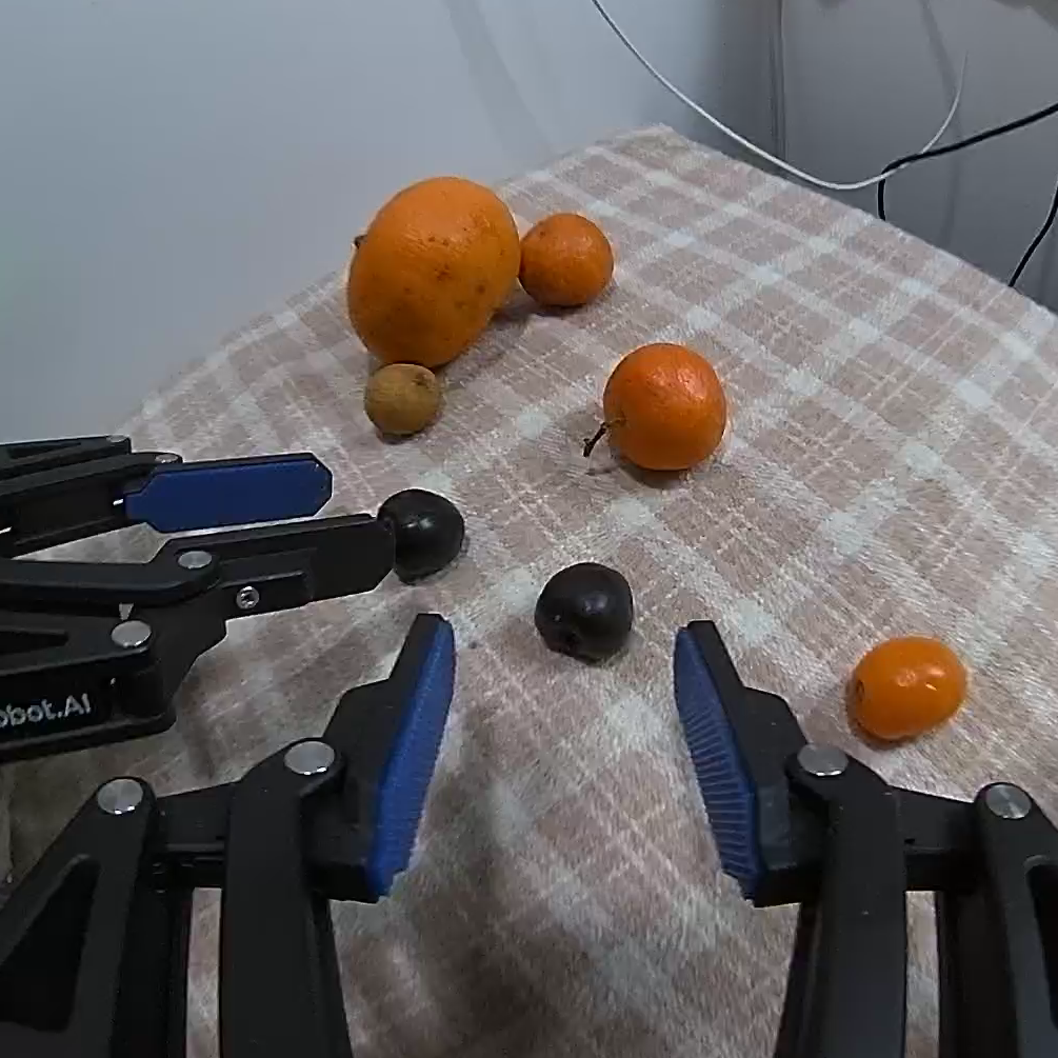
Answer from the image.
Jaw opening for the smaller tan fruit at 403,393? roughly 0.027 m
